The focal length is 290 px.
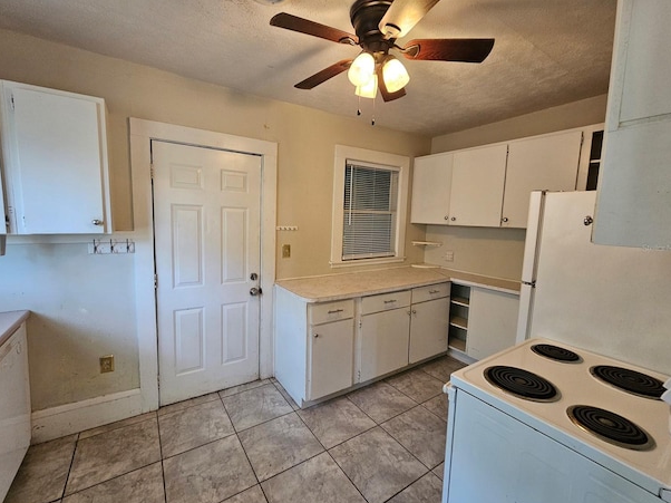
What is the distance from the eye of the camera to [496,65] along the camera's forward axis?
1826mm

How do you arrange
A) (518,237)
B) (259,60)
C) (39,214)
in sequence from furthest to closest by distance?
(518,237), (259,60), (39,214)

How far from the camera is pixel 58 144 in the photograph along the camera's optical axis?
1.50m

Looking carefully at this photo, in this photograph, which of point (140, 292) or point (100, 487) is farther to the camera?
point (140, 292)

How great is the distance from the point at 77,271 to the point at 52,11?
1417mm

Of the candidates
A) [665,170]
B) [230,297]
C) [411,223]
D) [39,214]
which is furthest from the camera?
[411,223]

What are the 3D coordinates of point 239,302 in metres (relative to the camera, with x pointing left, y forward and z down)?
(0.83, 2.44, 0.44)

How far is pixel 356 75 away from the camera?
4.14ft

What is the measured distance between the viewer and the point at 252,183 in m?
2.39

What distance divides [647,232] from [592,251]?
37.7 inches

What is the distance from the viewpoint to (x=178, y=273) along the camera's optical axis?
2168 mm

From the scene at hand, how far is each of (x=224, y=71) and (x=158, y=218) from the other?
44.3 inches

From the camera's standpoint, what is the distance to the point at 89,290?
186cm

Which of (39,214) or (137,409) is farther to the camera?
(137,409)

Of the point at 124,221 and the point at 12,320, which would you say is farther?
the point at 124,221

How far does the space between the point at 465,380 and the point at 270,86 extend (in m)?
2.26

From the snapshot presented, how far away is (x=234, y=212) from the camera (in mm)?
2333

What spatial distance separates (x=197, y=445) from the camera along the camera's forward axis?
1846mm

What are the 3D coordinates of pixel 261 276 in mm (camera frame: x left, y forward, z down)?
(655, 2503, 211)

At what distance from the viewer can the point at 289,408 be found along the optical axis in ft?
7.35

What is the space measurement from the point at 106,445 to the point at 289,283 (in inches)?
62.7

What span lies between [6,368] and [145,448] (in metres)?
0.89

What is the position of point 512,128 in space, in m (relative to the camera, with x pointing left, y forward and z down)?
(-1.73, 2.85, -1.21)
